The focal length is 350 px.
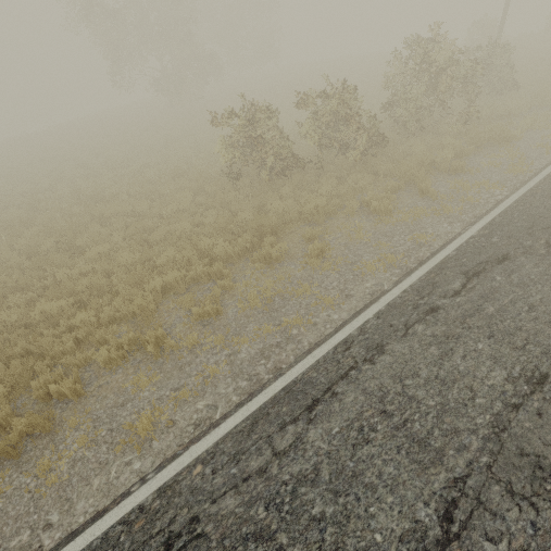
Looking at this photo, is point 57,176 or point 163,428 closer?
point 163,428

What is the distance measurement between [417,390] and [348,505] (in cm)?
164

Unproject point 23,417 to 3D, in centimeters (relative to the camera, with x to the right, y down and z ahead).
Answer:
(-387, 217, 536)

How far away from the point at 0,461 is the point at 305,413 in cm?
444

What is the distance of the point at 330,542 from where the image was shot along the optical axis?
341 cm

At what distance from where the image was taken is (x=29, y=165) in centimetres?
2179

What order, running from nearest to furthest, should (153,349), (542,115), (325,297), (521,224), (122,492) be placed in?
(122,492), (153,349), (325,297), (521,224), (542,115)

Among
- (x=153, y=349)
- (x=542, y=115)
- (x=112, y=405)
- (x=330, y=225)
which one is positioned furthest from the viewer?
(x=542, y=115)

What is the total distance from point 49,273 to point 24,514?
6.50 m

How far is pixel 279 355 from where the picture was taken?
5666 mm

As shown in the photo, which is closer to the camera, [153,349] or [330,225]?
[153,349]

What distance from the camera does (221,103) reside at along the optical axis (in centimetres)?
2973

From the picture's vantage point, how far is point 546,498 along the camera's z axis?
11.1 ft

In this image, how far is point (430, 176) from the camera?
33.7 feet

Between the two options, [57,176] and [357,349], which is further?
[57,176]

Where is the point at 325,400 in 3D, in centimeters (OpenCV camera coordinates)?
(66, 164, 468)

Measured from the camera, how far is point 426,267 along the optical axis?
6606mm

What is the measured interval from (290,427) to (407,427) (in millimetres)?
1381

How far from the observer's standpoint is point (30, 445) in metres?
5.16

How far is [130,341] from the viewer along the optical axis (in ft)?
21.1

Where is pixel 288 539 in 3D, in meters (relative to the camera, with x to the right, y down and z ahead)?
(0.12, 2.55, 3.49)

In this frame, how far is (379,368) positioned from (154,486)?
10.5 feet
